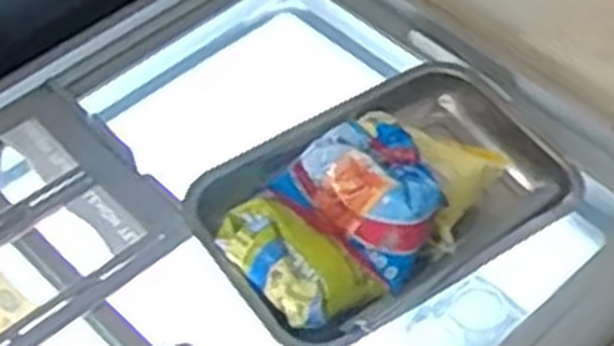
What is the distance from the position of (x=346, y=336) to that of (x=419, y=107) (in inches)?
10.41

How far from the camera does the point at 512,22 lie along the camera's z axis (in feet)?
3.355

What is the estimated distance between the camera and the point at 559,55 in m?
1.015

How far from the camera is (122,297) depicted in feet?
2.769

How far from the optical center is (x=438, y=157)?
90.3 cm

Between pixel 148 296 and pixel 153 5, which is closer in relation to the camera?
pixel 148 296

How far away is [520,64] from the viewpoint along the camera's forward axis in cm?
104.6

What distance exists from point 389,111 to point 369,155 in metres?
0.142

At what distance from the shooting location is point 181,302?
881mm

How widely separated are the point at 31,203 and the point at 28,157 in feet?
0.280

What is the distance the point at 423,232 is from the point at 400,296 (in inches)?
2.15

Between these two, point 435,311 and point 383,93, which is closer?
point 383,93

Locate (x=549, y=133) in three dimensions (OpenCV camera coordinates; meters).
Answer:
(0.218, -0.035, 0.965)

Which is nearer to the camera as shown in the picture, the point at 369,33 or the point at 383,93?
the point at 383,93

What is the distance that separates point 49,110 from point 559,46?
473mm

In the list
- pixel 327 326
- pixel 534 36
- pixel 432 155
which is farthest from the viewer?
pixel 534 36

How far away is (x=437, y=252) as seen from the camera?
862 mm

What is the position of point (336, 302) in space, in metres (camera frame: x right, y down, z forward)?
(0.022, 0.098, 0.814)

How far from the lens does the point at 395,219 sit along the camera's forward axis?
81.2cm

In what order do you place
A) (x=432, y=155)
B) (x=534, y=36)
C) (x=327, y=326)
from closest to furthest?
(x=327, y=326) → (x=432, y=155) → (x=534, y=36)

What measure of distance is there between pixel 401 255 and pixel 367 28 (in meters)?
0.342

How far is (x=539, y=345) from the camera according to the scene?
32.74 inches

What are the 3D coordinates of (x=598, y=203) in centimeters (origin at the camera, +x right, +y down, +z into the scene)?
(25.1, 2.6, 92.5)
